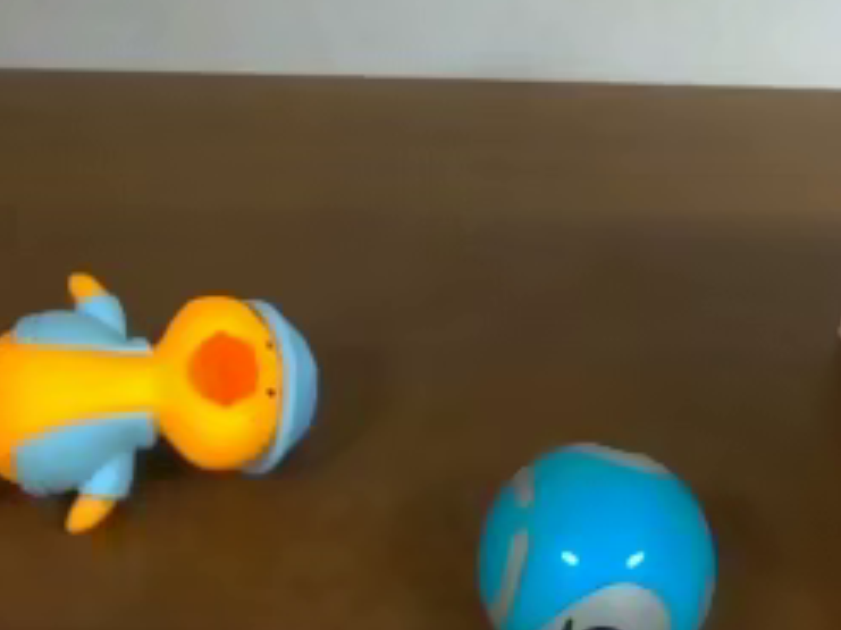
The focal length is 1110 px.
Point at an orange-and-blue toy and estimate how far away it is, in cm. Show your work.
Location: (83, 393)
Endpoints: (108, 294), (108, 515)
Size in pixels = 515 − 294 = 221 px
Physical size ≈ 6.6 cm
Distance = focal length × physical size ÷ size in pixels = 1110 × 6.6 ÷ 221 = 33.1 cm
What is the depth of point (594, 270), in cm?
45.9
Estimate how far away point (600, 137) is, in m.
0.565
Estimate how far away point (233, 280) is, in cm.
44.3
